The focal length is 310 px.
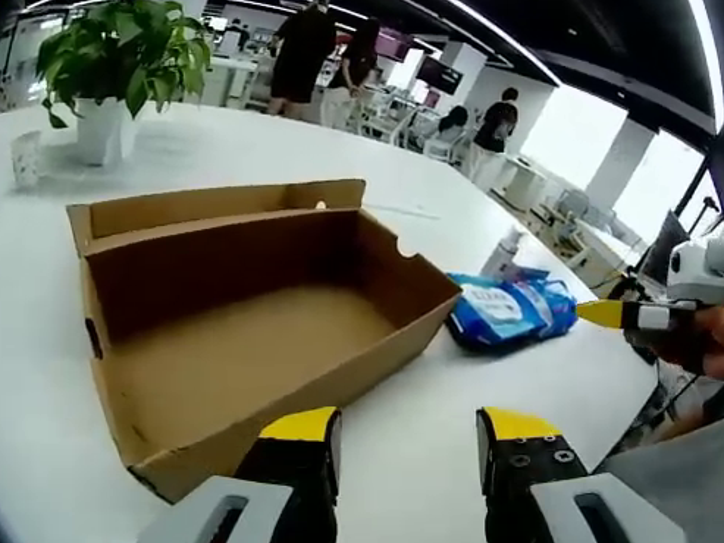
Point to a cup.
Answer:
(27, 157)

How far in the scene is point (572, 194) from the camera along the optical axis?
12.457ft

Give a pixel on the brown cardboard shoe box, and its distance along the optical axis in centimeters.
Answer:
(247, 329), 27.3 centimeters

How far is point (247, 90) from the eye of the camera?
256.8 centimetres

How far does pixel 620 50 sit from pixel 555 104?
2354 mm

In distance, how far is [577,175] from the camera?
409.9 centimetres

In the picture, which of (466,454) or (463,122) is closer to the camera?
(466,454)

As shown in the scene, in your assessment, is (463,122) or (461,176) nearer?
(461,176)

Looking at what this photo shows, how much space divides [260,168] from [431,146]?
3.098m

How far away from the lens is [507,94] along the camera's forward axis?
322.1 cm

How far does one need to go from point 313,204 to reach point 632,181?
526.7 centimetres

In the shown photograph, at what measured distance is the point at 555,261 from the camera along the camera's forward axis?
2.534 feet

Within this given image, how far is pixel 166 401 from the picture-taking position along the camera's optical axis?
188 millimetres

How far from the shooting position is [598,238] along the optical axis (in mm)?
1756

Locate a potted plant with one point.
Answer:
(115, 65)

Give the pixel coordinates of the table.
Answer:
(19, 410)

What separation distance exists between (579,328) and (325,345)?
1.689 ft

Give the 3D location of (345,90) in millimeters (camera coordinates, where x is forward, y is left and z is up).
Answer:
(2479, 204, 1637)

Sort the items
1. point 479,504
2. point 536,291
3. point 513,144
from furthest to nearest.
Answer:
point 513,144
point 536,291
point 479,504

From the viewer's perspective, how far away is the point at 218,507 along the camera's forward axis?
0.160 ft

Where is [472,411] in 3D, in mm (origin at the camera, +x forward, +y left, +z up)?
(276, -107, -143)
